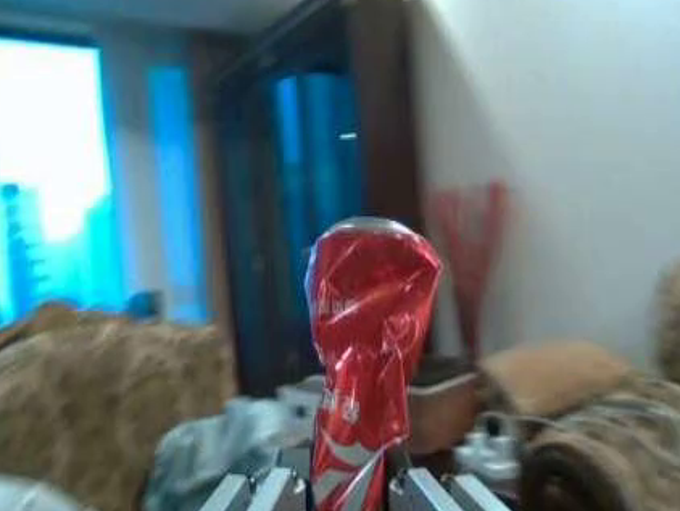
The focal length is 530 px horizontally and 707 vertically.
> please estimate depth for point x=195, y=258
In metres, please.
About 3.727 metres
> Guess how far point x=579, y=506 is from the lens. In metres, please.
About 1.267 metres
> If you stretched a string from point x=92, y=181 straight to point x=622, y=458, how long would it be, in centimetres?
About 336.8 centimetres
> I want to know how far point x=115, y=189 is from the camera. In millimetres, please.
About 3470 millimetres
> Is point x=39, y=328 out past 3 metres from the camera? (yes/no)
No
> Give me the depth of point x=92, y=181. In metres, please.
About 3.529 metres
